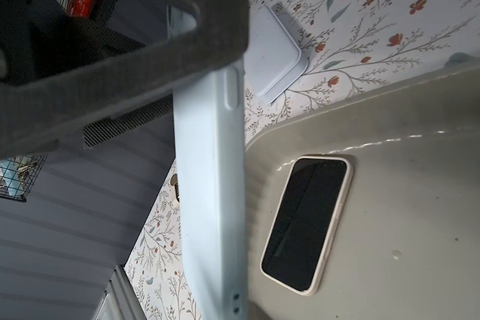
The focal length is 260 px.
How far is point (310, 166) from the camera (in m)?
0.328
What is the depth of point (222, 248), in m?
0.085
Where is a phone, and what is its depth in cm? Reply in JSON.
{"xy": [313, 196], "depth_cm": 31.1}
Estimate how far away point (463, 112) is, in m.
0.212
